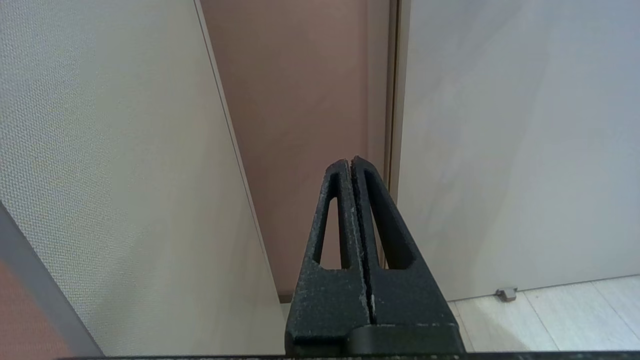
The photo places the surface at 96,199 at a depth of 22.1 centimeters.
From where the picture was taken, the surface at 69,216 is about 19.6 centimeters away.
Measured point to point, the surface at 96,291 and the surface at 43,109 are 11.8 centimeters apart.
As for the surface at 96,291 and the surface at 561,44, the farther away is the surface at 561,44.
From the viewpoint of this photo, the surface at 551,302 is 87.2 centimeters away.
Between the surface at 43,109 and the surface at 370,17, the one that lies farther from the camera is the surface at 370,17.
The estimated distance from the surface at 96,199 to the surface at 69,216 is 2.6 centimeters.
